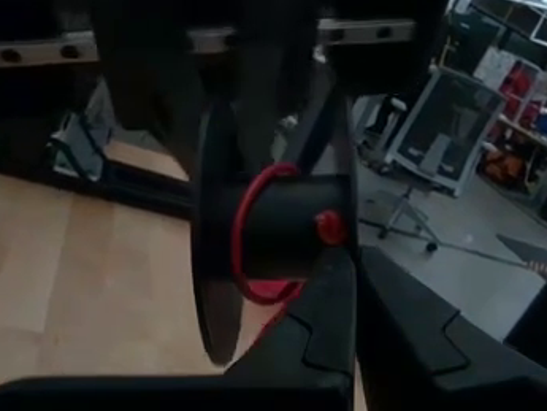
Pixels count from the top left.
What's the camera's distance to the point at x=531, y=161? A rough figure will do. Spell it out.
Four hundred eighty-seven centimetres
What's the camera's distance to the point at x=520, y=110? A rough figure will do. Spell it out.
Four hundred ninety-five centimetres
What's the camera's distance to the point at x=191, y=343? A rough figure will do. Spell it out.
Forty-five centimetres
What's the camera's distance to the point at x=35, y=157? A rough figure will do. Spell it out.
Fifty-six centimetres
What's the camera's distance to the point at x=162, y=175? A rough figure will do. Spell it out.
Sixty-eight centimetres
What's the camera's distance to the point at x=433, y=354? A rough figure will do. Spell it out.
Six centimetres
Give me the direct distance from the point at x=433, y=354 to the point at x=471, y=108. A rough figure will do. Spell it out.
Three hundred twenty-two centimetres
